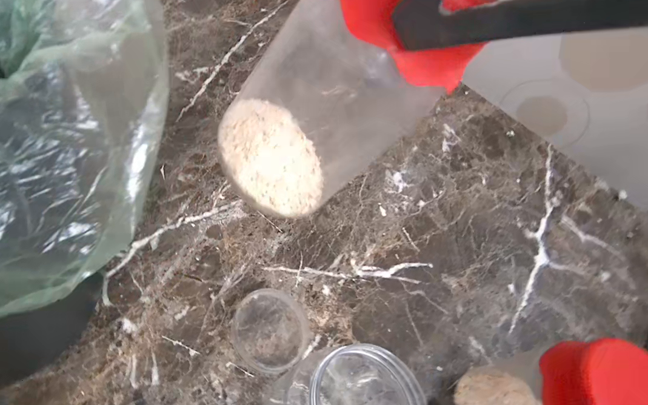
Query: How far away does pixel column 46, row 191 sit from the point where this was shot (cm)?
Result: I'd estimate 11.5 cm.
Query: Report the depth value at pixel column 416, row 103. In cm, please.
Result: Estimated at 17.6 cm.
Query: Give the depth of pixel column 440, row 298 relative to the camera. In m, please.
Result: It's 0.439 m away.
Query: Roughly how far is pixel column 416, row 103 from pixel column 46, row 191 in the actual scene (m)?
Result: About 0.142 m apart.
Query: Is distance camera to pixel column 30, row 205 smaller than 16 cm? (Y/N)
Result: Y
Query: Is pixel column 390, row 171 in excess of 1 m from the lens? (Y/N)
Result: N
